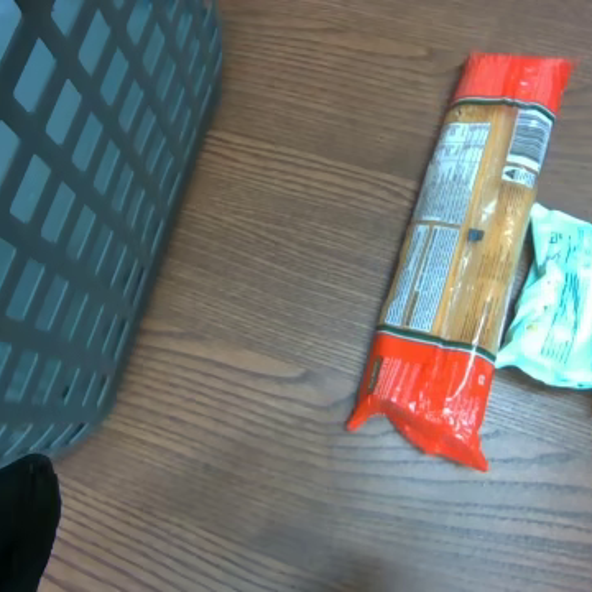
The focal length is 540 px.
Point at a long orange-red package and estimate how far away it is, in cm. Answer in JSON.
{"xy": [431, 360], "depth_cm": 32.9}
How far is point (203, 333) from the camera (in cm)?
38.2
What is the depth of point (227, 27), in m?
0.458
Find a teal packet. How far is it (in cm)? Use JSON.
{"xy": [566, 344], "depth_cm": 33.4}
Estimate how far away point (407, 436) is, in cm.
33.9
